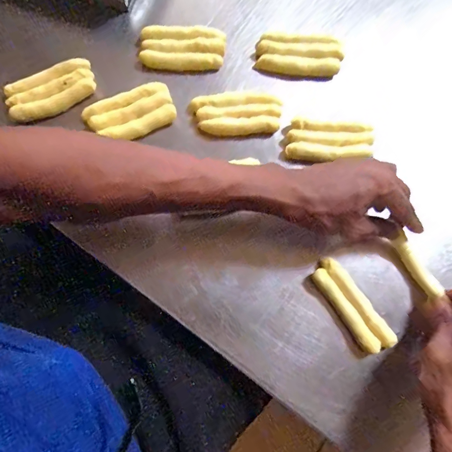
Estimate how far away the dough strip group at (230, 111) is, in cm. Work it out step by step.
Opposite edges: (189, 110), (282, 104)
True span ≈ 11.2 cm
Span in the image = √((282 - 189)² + (110 - 104)²) = 93 px
Focal length ≈ 360 px
Distance from the camera = focal length · true span / span in the image = 360 · 11.2 / 93 = 43.4 cm
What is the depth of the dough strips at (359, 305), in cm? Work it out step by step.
Opposite edges: (319, 260), (387, 348)
True span ≈ 11.9 cm
Span in the image = √((387 - 319)² + (348 - 260)²) = 111 px
Distance from the camera = focal length · true span / span in the image = 360 · 11.9 / 111 = 38.6 cm
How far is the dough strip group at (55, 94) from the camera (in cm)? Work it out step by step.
Opposite edges: (8, 112), (94, 76)
True span ≈ 11.4 cm
Span in the image = √((94 - 8)² + (112 - 76)²) = 93 px
Distance from the camera = focal length · true span / span in the image = 360 · 11.4 / 93 = 44.1 cm
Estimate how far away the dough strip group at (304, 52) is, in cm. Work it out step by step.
Opposite edges: (255, 52), (344, 58)
True span ≈ 11.0 cm
Span in the image = √((344 - 255)² + (58 - 52)²) = 89 px
Distance from the camera = focal length · true span / span in the image = 360 · 11.0 / 89 = 44.5 cm
